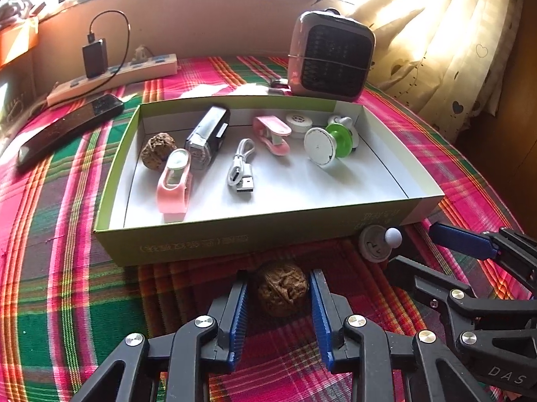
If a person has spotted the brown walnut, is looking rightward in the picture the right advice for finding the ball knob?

yes

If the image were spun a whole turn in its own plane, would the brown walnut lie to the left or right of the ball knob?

left

